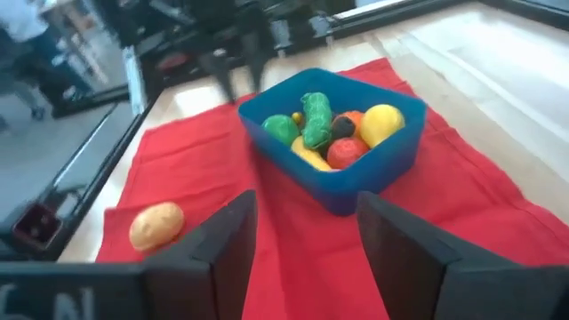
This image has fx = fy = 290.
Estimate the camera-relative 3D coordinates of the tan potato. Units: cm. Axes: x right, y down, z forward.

(-12.8, 6.7, 28.9)

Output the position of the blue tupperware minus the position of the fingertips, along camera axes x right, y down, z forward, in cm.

(3.2, 0.5, 13.1)

